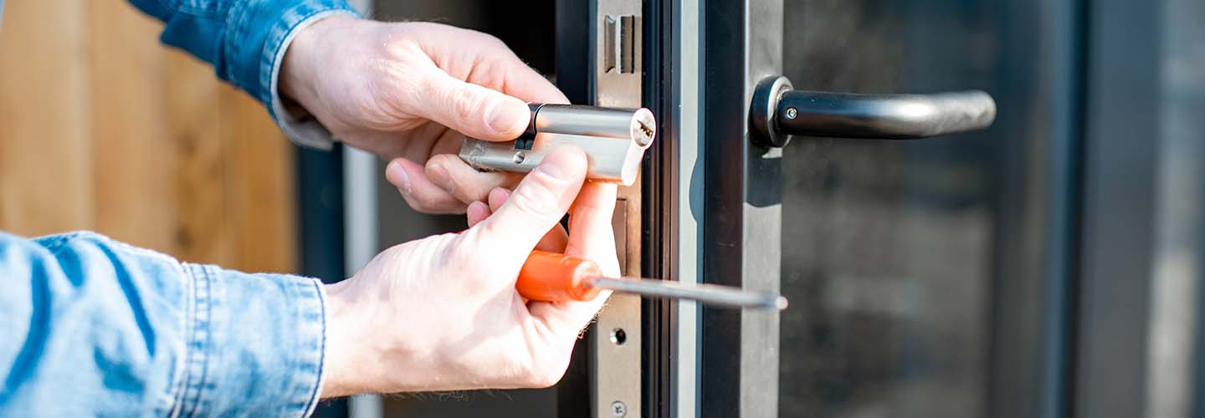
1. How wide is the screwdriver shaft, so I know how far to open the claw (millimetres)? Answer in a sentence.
It's about 6 mm across.
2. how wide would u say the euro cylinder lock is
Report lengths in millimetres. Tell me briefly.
Just about 34 mm.
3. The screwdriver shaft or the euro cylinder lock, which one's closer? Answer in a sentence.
It's the screwdriver shaft.
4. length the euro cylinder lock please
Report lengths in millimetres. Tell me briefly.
Around 93 mm long.
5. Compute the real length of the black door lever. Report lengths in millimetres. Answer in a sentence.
It's about 116 mm long.
